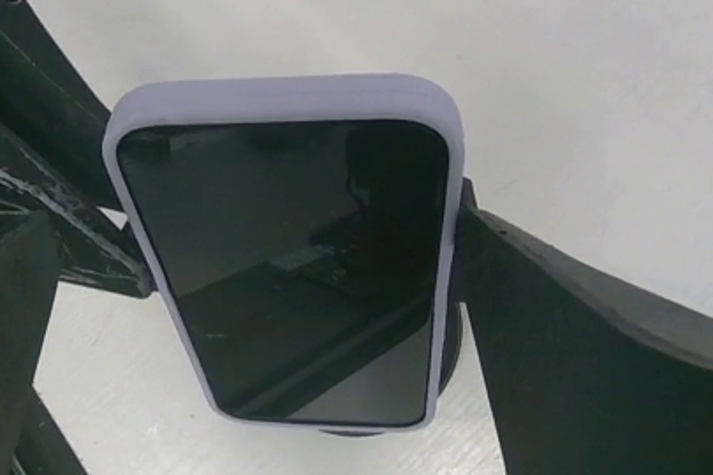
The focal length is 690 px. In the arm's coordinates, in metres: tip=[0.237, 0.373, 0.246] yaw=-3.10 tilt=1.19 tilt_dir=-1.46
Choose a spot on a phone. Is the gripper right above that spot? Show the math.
Phone: pixel (291, 203)
Spot straight below the gripper: (260, 229)
Offset right in the image ≈ 0.007 m
Offset up in the image ≈ 0.005 m
Image right, in the arm's axes = (cos(yaw), sin(yaw)) = (cos(-3.10), sin(-3.10)) = (-0.999, -0.042)
Image up, in the arm's axes = (-sin(yaw), cos(yaw)) = (0.042, -0.999)
Move = offset right · image right + offset up · image up = 0.007 · (-0.999, -0.042) + 0.005 · (0.042, -0.999) = (-0.007, -0.005) m
Goal = tip + move = (0.237, 0.373) + (-0.007, -0.005) = (0.230, 0.368) m
Length of the move = √((-0.007)² + (-0.005)²) = 0.009 m
Lined up (within 0.02 m)? 0.009 < 0.02, so yes
